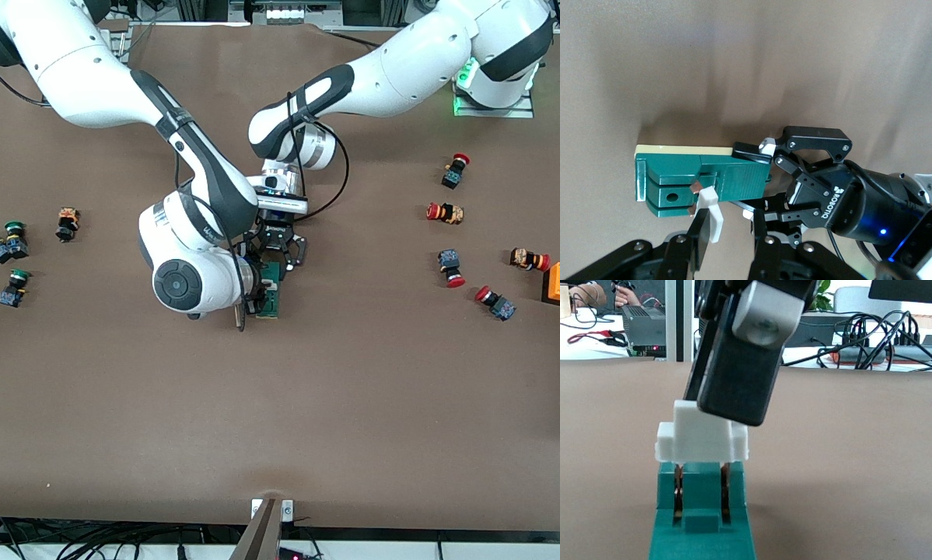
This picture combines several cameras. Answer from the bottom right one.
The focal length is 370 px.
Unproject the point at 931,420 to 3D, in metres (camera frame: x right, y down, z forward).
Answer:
(0.200, 0.001, 0.406)

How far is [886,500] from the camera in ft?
0.808

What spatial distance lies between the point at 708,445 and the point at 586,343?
0.624 m

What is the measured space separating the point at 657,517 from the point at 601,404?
0.843 feet

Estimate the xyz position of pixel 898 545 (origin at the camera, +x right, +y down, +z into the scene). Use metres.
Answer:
(0.085, 0.070, 0.203)

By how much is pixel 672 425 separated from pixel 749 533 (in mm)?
59

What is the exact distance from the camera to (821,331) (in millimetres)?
848

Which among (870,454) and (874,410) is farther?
(874,410)

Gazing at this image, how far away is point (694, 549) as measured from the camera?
0.456ft

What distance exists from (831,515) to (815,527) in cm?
1.9

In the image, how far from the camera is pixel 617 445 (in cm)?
29.0

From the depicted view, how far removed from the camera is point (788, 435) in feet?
1.110

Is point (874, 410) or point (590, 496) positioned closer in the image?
point (590, 496)

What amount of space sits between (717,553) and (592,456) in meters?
0.172

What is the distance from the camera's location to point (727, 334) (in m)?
0.126

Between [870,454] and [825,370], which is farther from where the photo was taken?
[825,370]

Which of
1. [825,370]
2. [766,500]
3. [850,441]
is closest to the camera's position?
[766,500]

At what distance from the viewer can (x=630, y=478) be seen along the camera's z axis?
246 millimetres

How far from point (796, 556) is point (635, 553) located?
0.273 ft

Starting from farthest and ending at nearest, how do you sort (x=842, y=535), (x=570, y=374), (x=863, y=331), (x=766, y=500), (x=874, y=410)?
(x=863, y=331) → (x=570, y=374) → (x=874, y=410) → (x=766, y=500) → (x=842, y=535)

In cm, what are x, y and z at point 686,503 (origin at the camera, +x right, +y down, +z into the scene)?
(-2.7, 3.8, 16.1)

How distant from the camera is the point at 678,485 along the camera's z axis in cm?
16.6

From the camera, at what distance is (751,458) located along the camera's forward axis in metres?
0.289
